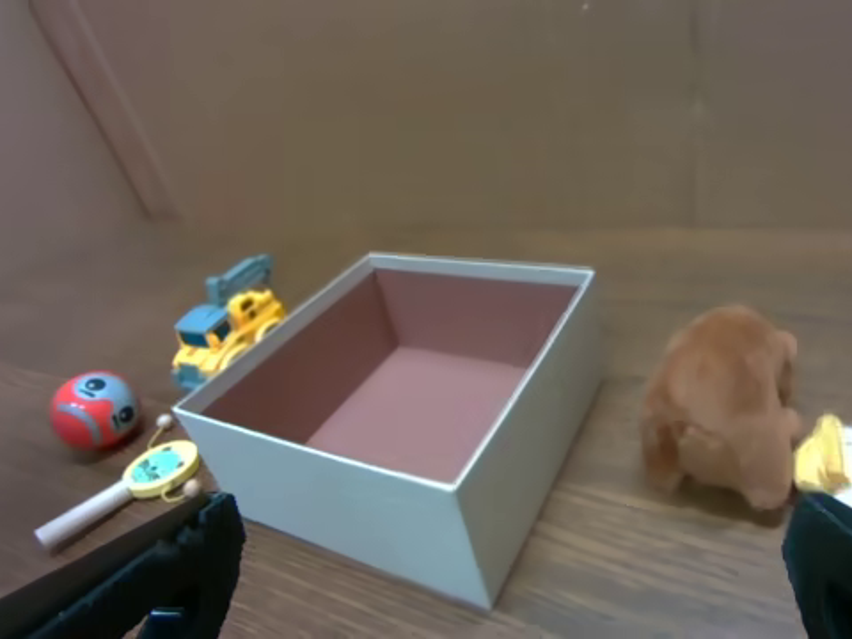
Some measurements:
> After a horizontal flip of this frame, like a selfie preview, where would the brown plush toy appear: right or left?
A: right B: left
B
> If the gripper were lined up over the wooden handle but meant to reach the brown plush toy, which way should it shift in the image, right or left?
A: left B: right
B
> If I push the wooden handle from its right side, will it move toward the centre or away from the centre of the photo?
A: toward the centre B: away from the centre
B
